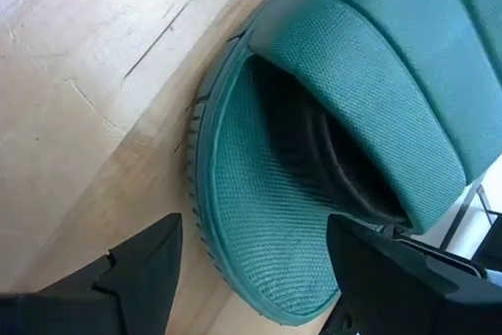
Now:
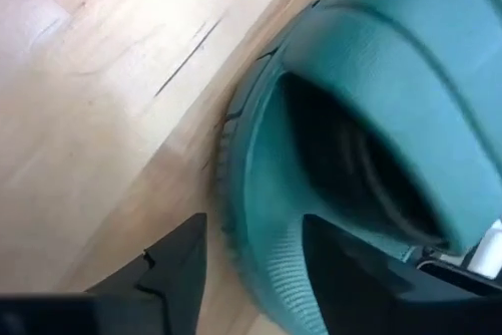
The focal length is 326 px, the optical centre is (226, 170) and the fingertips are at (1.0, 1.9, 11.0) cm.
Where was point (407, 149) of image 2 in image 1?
[368, 131]
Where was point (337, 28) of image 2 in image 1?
[301, 10]
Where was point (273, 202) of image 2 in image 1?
[242, 181]
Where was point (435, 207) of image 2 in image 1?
[396, 187]
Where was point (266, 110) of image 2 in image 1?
[232, 93]
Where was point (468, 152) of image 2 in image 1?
[429, 135]
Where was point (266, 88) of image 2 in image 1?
[233, 71]
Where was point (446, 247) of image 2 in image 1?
[410, 225]
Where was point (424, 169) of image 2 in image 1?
[384, 149]
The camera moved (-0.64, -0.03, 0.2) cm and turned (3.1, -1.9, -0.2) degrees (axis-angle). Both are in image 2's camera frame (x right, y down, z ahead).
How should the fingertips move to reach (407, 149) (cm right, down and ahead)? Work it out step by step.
Same point in image 1: (368, 131)
Lens distortion: small
With the camera's turn undone = (368, 131) rotated by (-3.1, 1.9, 0.2) degrees = (380, 149)
Disparity in x = 380 - 407 = -27 px
Pixels from centre = 380 - 226 = 154 px
Depth = (focal length * move right - pixels from centre * move ahead) / disparity = (326 * (-0.64) - 154 * 0.2) / (-27) = (-208.64 - 30.8) / (-27) = -239.44 / (-27) = 8.9 cm
Right of the camera = (x - centre x) * depth / focal length = (407 - 226) * 8.9 / 326 = 4.9 cm
Down from the camera = (y - centre y) * depth / focal length = (149 - 170) * 8.9 / 326 = -0.6 cm
From the fingertips = (right, down, depth) - fingertips = (4.9, -0.6, 8.9) - (1.0, 1.9, 11.0) = (3.9, -2.5, -2.1) cm
Between the fingers? no
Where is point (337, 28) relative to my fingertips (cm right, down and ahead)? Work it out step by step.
Same point in image 1: (301, 10)
Lens distortion: small
With the camera's turn undone = (301, 10) rotated by (-3.1, 1.9, 0.2) degrees = (311, 30)
Disparity in x = 311 - 337 = -26 px
Pixels from centre = 311 - 226 = 85 px
Depth = (focal length * move right - pixels from centre * move ahead) / disparity = (326 * (-0.64) - 85 * 0.2) / (-26) = (-208.64 - 17) / (-26) = -225.64 / (-26) = 8.7 cm
Right of the camera = (x - centre x) * depth / focal length = (337 - 226) * 8.7 / 326 = 3.0 cm
Down from the camera = (y - centre y) * depth / focal length = (28 - 170) * 8.7 / 326 = -3.8 cm
From the fingertips = (right, down, depth) - fingertips = (3.0, -3.8, 8.7) - (1.0, 1.9, 11.0) = (2.0, -5.7, -2.3) cm
Between the fingers? no
